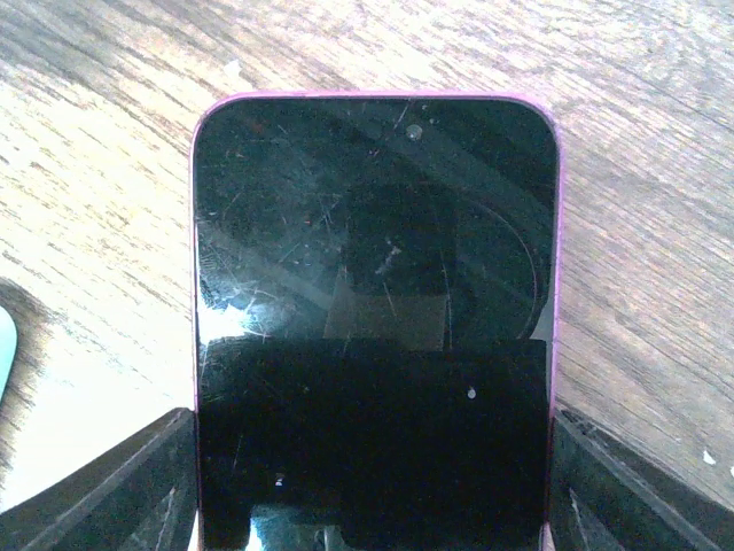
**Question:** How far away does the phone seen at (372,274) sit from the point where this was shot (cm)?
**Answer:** Estimated at 8.8 cm.

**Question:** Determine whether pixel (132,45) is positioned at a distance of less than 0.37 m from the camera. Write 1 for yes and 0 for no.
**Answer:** 1

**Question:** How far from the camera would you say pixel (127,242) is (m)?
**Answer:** It's about 0.139 m away.

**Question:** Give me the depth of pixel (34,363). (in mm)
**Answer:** Around 131 mm.

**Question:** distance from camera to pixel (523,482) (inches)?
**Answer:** Pixel (523,482) sits about 3.5 in away.

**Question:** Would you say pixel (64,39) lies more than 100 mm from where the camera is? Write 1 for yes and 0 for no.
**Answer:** 1

